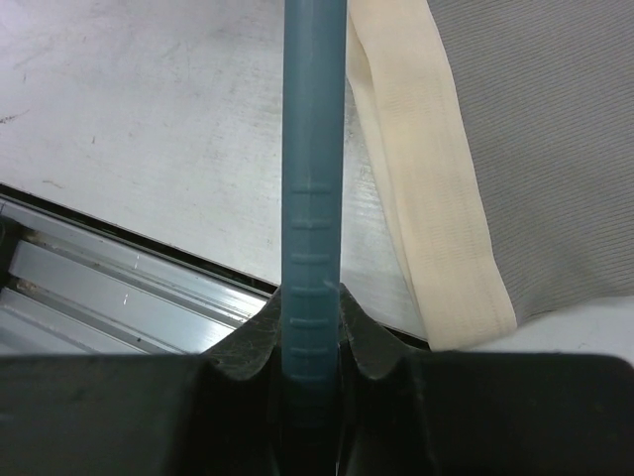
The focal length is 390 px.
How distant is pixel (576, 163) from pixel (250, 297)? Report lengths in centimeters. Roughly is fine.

16

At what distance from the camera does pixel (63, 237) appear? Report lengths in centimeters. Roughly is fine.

22

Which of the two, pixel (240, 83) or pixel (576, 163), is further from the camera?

pixel (240, 83)

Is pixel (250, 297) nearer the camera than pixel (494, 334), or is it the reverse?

pixel (494, 334)

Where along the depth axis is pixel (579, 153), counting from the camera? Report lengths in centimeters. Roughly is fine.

16

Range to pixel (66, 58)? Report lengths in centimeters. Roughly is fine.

24

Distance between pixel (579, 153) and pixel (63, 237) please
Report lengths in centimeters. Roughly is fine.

27

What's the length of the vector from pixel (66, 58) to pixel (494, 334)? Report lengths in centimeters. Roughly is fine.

29

